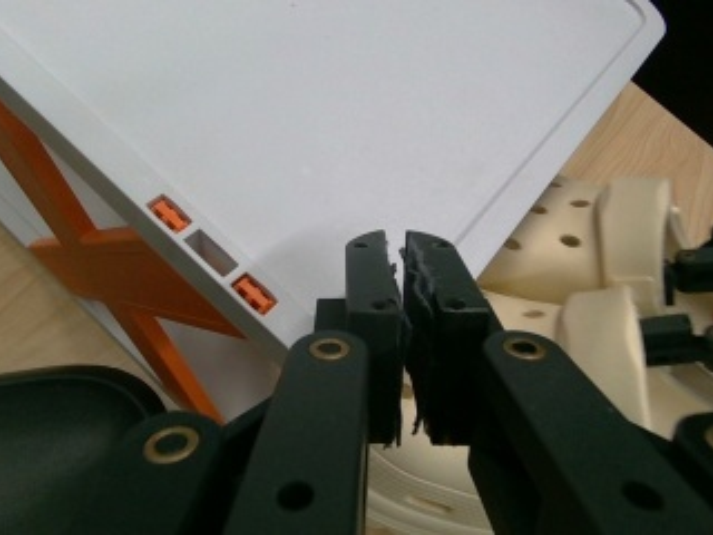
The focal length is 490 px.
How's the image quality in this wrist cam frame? It's a bit soft and low-res, but the lighting is good enough to make out the main objects.
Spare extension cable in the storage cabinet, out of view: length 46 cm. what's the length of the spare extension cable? The spare extension cable is 46 cm long.
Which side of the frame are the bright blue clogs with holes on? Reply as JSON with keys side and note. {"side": "right", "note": "the clogs are cream/beige, not bright blue"}
Measure how far pixel <674, 235> and the spot at pixel <319, 134> are from each other. (in mm) Roughly is fine. 183 millimetres
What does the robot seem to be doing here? Unclear, gripper closed or nearly closed over the scene
Measure pixel <319, 41> to pixel <248, 170>, straight line. (in mm) Roughly is fine. 56 millimetres
How much distance separates the camera from the spot at pixel <319, 134> in mm? Roughly is fine. 130 millimetres
What's the depth of pixel <177, 328> in this frame in mm? Roughly is fine. 257 millimetres
